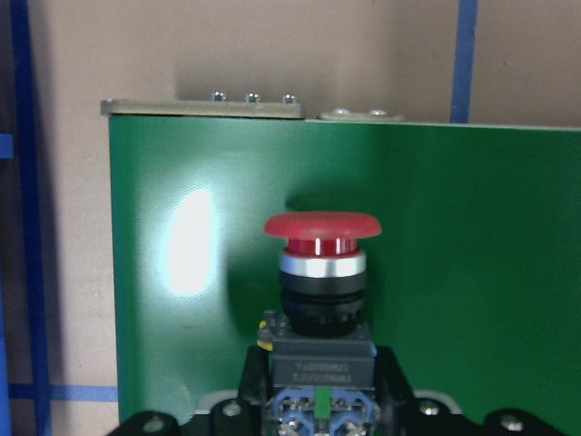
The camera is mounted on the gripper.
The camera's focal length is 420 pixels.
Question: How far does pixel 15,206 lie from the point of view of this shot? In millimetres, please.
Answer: 242

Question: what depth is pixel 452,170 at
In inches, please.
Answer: 6.7

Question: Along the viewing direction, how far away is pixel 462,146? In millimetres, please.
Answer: 167

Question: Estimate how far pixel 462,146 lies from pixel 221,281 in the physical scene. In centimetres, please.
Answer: 11.2

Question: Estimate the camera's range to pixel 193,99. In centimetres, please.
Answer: 23.3

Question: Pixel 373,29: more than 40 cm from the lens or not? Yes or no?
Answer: No

